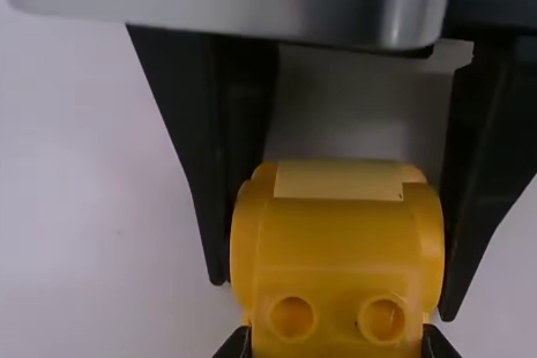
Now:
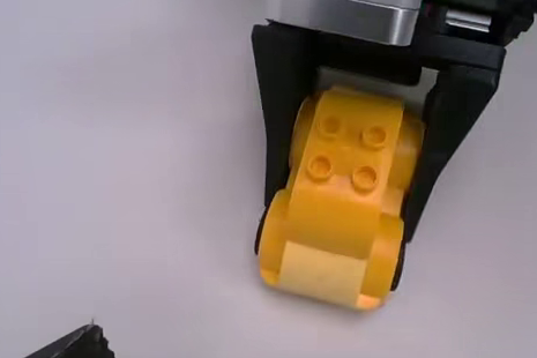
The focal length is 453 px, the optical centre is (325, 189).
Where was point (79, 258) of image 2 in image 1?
out of view
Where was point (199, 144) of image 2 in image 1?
[79, 303]
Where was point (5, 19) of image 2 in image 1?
out of view
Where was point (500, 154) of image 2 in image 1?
out of view
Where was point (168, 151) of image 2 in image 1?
[33, 321]
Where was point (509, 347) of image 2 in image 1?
out of view
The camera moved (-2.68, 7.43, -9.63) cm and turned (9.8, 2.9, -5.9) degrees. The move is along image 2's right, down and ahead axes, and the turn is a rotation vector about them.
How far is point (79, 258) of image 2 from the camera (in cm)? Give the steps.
In image 1: out of view, so can't triangulate
Estimated depth ≈ 20.3 cm
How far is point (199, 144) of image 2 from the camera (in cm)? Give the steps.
In image 1: (79, 303)
Lens distortion: small
Without the rotation = (79, 303) rotated by (-9.8, -2.9, 5.9) degrees = (18, 365)
Disparity in y = 365 − 144 = 221 px
Pixels from centre = 365 − 189 = 176 px
Depth = (focal length × move down − pixels from centre × move ahead) / disparity = (453 × 7.43 − 176 × (-9.63)) / 221 = (3365.79 − (-1694.88)) / 221 = 5060.67 / 221 = 22.9 cm
